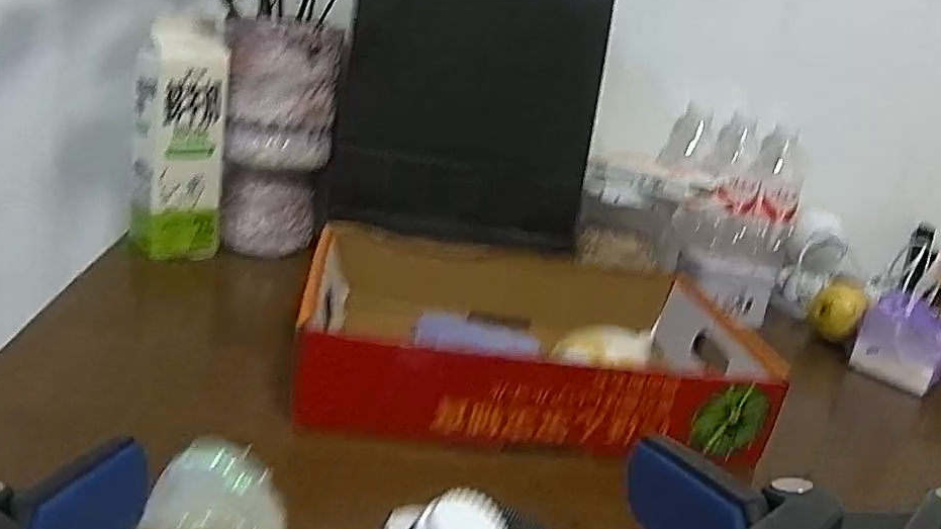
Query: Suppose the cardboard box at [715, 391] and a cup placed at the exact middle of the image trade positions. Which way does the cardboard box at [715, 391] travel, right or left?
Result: left
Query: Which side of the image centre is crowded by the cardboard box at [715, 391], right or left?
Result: right
